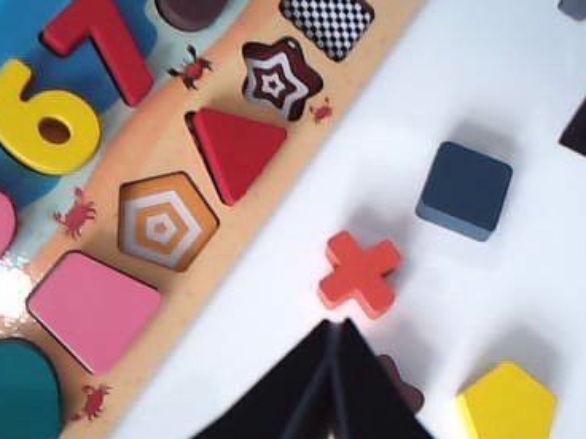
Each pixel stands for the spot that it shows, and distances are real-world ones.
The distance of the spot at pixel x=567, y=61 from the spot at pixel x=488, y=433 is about 0.18 m.
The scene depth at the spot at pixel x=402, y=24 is 0.33 m.
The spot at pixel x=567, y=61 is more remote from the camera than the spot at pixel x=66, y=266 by 0.07 m.
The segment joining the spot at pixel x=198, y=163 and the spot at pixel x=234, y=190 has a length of 0.02 m.
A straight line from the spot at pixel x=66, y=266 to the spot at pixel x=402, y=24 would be 0.18 m long.
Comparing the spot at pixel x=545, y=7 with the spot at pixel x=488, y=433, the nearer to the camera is the spot at pixel x=488, y=433.
